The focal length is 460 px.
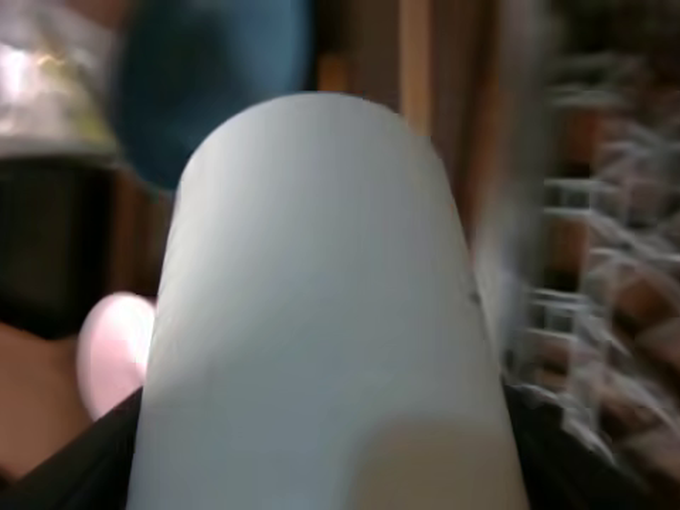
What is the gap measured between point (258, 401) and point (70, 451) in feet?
0.090

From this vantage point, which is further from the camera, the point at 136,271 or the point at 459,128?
the point at 136,271

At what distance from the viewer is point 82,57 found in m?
0.418

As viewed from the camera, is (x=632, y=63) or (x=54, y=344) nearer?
(x=632, y=63)

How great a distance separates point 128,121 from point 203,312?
1.245 feet

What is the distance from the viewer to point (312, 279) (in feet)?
0.237

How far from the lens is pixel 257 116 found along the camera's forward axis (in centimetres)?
9.8

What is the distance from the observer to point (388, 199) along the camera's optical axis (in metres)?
0.086

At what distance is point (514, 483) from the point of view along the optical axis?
7.1cm

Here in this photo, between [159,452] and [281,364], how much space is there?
0.023 meters

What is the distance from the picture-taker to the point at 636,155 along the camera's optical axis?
241mm

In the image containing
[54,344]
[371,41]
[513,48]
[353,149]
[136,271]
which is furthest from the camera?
[54,344]

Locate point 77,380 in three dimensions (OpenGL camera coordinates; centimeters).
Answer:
(-28.2, -13.4, -47.4)

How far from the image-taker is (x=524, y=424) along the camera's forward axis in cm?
7.9

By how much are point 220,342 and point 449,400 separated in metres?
0.035

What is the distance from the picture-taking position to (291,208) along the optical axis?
80 mm

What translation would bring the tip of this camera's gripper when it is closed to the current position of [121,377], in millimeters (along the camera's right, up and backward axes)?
(-196, -79, -316)

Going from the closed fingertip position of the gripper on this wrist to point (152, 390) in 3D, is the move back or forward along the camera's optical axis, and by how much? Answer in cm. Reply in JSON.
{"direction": "back", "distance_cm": 2.1}

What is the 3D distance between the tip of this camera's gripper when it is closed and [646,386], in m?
0.218

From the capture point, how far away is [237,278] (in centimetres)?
7.5

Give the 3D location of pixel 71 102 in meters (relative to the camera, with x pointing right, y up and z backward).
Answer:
(-0.269, 0.152, -0.441)

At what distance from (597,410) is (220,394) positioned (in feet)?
0.814

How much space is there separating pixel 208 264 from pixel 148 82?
1.267 ft

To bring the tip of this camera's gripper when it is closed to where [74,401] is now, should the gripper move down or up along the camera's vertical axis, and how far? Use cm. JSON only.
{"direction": "down", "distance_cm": 12.3}

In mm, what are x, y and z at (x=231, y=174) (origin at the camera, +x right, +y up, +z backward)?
(-21, 16, -89)

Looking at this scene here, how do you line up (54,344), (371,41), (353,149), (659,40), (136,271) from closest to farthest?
(353,149)
(659,40)
(371,41)
(136,271)
(54,344)

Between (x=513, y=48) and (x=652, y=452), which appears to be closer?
(x=652, y=452)
